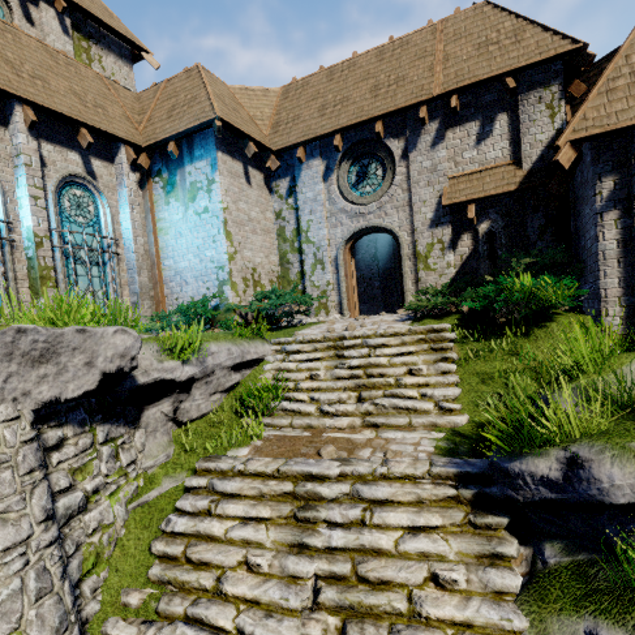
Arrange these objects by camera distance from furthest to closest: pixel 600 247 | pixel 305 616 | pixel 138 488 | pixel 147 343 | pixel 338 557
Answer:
pixel 600 247 > pixel 147 343 > pixel 138 488 > pixel 338 557 > pixel 305 616

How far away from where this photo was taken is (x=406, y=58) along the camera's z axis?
46.3 feet

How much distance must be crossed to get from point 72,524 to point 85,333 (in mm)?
2573

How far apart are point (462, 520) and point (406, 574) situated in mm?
1029

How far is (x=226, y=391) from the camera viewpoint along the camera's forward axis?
29.9ft

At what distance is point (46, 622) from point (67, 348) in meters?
3.10

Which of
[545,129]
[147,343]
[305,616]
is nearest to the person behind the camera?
[305,616]

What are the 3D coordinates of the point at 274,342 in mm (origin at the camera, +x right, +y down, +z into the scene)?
(-1176, 690, 11002)

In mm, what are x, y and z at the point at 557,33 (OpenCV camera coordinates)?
(6010, -7118, 11582)

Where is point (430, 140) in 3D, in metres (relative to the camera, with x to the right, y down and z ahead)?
(3.24, -5.09, 12.83)

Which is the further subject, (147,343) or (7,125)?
(7,125)

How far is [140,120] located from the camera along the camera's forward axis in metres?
14.5

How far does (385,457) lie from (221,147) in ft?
34.2

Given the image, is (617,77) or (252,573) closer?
(252,573)

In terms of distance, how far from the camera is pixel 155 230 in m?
13.7

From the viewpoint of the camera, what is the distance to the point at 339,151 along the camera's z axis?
13.7 meters

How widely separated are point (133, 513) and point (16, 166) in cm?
888

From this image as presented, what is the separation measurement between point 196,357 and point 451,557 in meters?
5.52

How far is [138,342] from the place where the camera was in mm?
5988

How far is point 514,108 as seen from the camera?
39.7 ft

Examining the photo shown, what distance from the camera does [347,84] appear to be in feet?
48.6

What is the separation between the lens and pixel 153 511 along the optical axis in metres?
6.39
